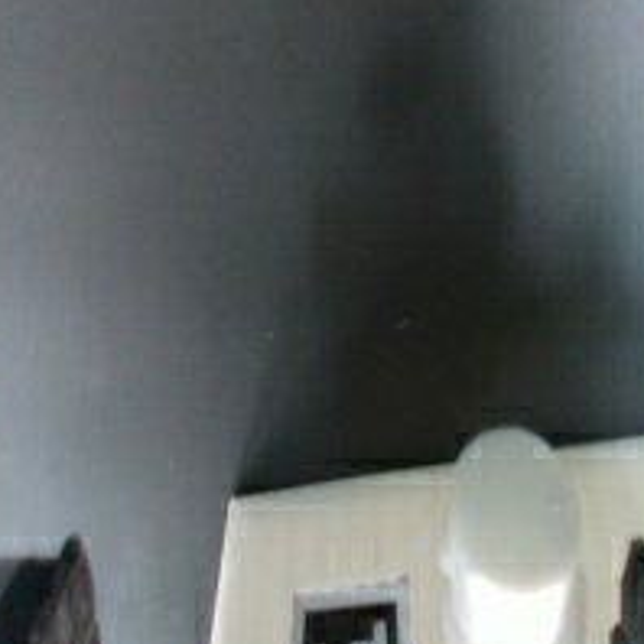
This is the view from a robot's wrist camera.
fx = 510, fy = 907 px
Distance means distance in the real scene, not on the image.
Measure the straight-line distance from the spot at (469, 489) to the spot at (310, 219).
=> 4.2 centimetres.
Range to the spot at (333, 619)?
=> 11.0 centimetres.
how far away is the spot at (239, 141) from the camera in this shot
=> 9.7 centimetres.
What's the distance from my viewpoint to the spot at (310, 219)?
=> 10.2 centimetres.
